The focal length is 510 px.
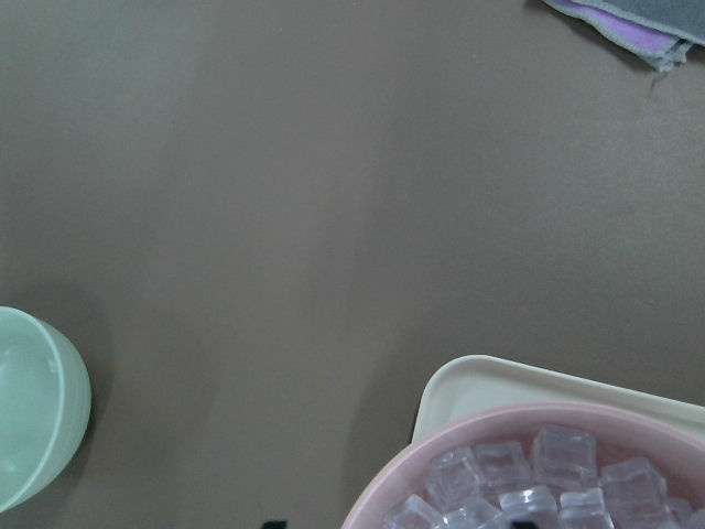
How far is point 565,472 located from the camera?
9.24 inches

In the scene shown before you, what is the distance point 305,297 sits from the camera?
0.351m

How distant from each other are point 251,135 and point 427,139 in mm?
137

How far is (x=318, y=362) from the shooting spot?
33.6 centimetres

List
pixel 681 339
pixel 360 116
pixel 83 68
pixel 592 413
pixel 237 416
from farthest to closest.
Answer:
pixel 83 68 > pixel 360 116 > pixel 237 416 > pixel 681 339 > pixel 592 413

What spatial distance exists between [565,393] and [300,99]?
27.8 cm

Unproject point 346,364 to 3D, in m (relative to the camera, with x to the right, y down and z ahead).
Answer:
(-0.005, 0.066, 0.331)

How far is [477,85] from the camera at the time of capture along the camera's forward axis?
359 millimetres

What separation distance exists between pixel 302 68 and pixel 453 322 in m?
0.230

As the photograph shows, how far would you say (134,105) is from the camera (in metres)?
0.433

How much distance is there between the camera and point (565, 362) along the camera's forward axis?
299mm

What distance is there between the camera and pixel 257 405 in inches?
13.34

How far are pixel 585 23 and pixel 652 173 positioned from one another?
0.389 ft

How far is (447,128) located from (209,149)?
185mm

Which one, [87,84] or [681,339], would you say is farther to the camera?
[87,84]

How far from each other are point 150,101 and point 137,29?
8.2 centimetres

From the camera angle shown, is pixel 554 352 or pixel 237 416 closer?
pixel 554 352

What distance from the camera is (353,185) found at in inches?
14.29

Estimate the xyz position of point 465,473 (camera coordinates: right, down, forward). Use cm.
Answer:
(5.4, 10.2, 24.6)

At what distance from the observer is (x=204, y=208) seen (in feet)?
1.276

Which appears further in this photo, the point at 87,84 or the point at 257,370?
the point at 87,84

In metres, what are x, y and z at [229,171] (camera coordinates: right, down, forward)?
(-0.096, -0.070, 0.392)

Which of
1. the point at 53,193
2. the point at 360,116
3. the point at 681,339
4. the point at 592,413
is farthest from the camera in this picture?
the point at 53,193
